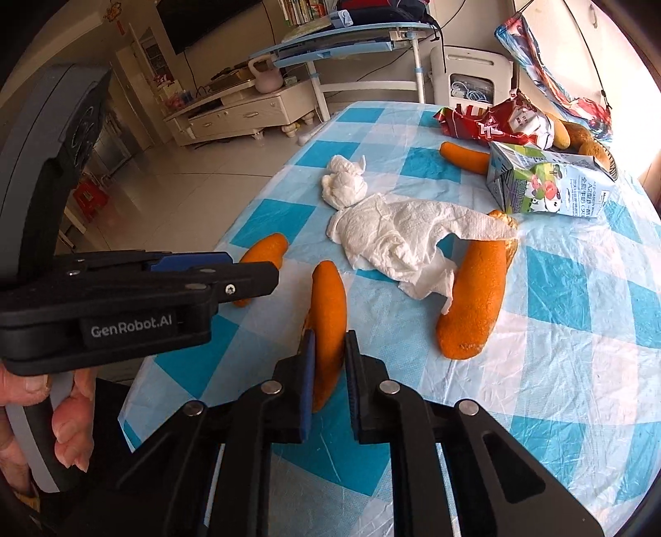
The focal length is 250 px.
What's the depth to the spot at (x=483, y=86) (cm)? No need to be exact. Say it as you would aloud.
seventy centimetres

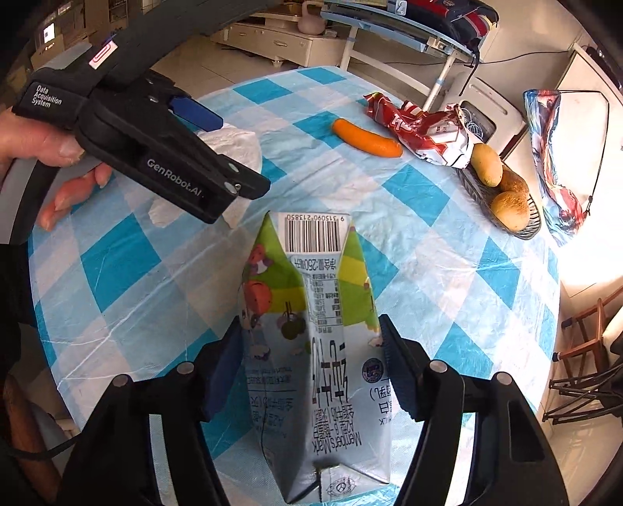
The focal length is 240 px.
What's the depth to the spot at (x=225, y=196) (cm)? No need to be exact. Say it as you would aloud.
ten centimetres

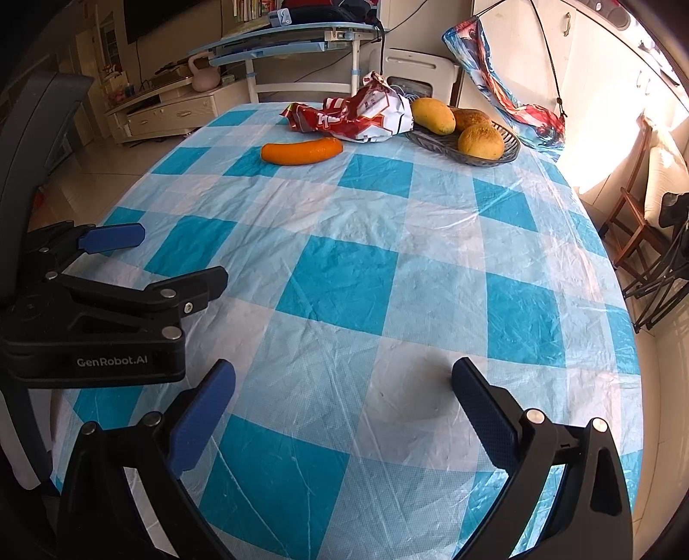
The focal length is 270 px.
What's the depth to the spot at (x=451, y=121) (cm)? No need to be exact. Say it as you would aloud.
twenty-three centimetres

